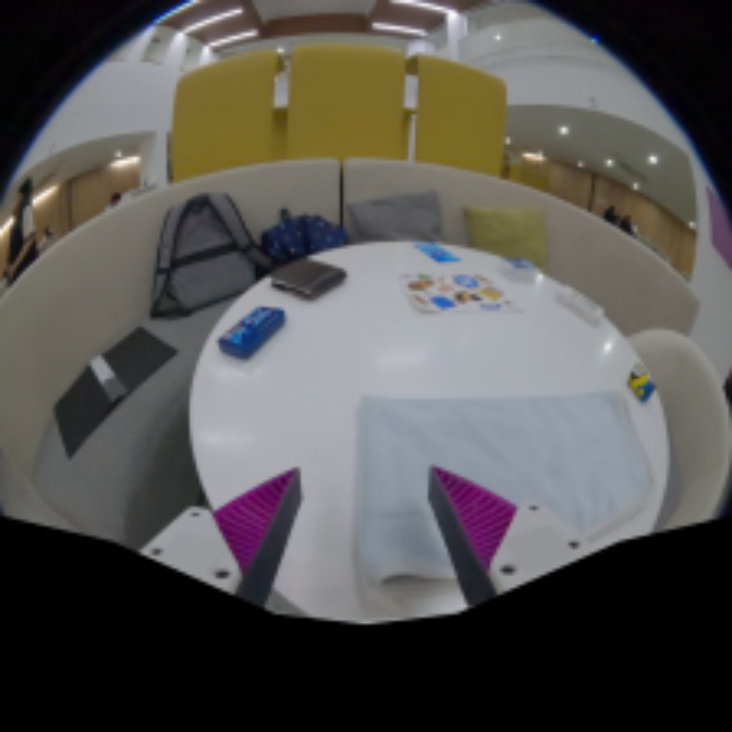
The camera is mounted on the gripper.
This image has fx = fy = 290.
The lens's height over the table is 0.233 m.
